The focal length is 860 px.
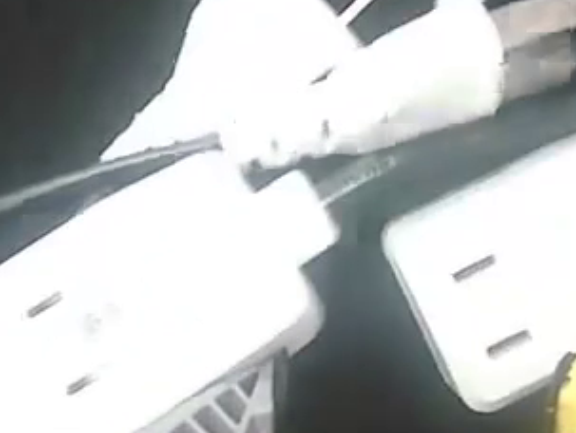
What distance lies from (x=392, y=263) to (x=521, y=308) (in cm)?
2.1

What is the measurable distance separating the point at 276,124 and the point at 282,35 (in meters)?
0.01

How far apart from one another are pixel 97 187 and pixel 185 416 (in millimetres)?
43

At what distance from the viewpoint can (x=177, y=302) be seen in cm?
13.2

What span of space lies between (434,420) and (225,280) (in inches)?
1.65

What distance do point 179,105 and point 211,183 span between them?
1.3 cm

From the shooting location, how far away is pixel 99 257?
0.13 metres

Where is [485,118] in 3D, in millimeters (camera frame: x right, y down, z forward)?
(31, -16, 135)

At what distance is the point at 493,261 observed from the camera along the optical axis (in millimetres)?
131

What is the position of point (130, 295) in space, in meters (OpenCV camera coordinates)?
(-0.024, 0.012, 0.132)

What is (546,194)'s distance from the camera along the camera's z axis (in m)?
0.13

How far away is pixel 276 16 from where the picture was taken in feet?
0.44

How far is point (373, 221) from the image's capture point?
13.8 centimetres

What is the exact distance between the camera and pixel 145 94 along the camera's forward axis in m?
0.14

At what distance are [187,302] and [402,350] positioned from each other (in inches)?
1.41

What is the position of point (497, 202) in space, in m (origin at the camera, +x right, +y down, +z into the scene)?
(0.032, -0.002, 0.130)

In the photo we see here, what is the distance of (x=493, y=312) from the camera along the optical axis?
0.428 feet

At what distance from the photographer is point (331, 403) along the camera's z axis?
140 mm
